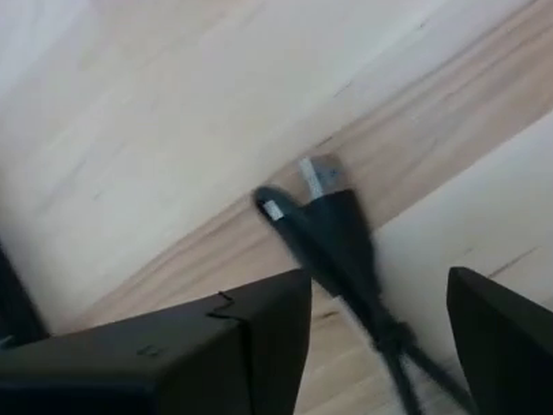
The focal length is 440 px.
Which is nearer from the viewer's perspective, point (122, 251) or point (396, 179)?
point (396, 179)

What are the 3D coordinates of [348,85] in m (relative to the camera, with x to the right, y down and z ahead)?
(0.024, -0.041, 0.146)

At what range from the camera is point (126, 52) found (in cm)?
18.0

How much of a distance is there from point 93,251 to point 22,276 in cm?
3.9

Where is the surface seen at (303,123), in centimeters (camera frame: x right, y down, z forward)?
(1.0, -2.9, 15.3)

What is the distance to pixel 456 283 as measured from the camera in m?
0.094

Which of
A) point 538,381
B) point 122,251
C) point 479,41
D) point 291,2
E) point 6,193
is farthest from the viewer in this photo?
point 6,193

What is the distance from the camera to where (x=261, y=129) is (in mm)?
159

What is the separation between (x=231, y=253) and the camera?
164 millimetres

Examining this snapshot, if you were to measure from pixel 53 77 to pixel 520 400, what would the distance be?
0.201 meters

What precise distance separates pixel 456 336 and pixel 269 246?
0.261 ft

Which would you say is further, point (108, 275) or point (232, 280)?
point (108, 275)

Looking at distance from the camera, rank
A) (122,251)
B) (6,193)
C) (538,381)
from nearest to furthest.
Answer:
(538,381) → (122,251) → (6,193)

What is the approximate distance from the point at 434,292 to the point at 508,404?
0.068 metres

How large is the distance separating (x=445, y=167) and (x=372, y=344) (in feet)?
0.200

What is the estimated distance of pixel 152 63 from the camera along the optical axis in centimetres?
17.6

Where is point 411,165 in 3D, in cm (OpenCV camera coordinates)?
(4.4, -1.3, 13.9)

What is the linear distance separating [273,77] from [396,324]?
0.093 metres

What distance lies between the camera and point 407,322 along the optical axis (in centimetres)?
14.0

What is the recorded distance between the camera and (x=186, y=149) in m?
0.171

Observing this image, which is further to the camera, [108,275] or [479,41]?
[108,275]

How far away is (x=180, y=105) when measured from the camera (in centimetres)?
17.1

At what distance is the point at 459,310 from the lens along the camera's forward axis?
0.090 m
